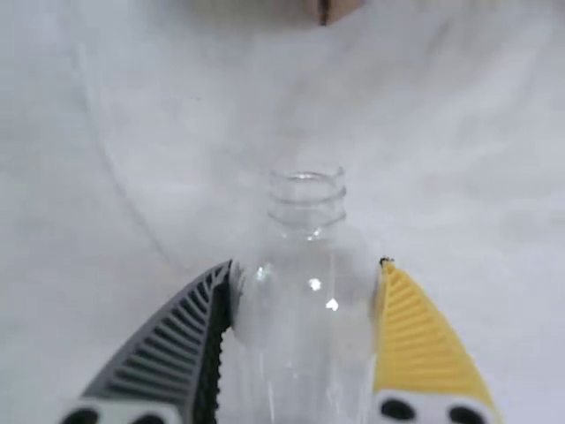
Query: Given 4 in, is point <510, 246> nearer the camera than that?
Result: no
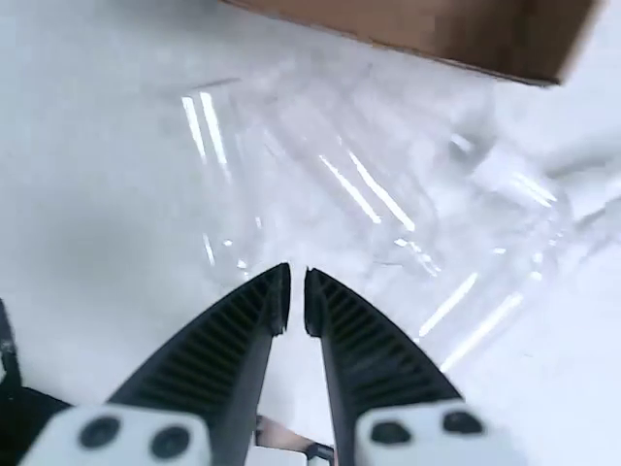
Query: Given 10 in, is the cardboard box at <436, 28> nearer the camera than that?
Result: yes
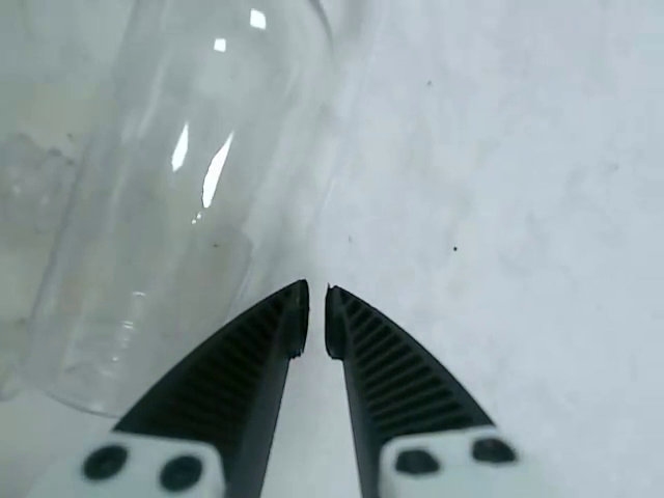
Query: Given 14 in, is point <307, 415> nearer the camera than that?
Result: yes
